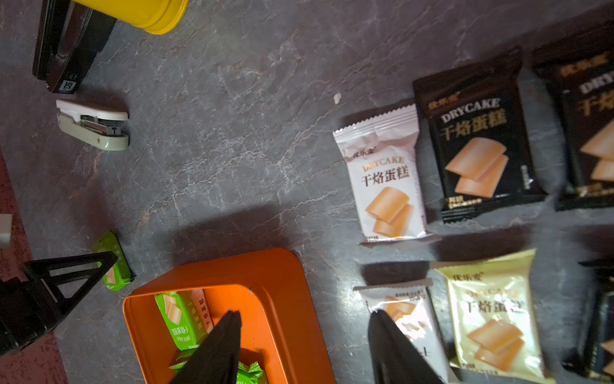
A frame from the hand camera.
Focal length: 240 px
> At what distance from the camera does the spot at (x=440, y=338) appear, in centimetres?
17.3 cm
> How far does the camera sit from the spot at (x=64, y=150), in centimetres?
35.6 cm
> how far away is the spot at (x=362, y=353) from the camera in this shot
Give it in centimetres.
21.2 cm
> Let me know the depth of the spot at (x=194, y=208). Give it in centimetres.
26.5 cm
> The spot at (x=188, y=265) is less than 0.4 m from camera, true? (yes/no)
yes
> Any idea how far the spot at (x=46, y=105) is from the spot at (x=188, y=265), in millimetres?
341 mm
